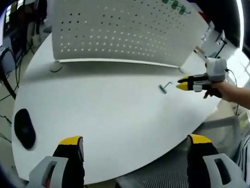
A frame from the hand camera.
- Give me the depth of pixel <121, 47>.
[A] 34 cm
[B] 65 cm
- A
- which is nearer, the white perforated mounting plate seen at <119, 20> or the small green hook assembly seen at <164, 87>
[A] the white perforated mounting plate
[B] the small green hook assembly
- A
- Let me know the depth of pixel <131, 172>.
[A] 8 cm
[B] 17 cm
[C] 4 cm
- B
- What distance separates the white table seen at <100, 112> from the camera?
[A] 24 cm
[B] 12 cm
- A
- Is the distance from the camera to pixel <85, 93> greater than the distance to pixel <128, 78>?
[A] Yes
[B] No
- B
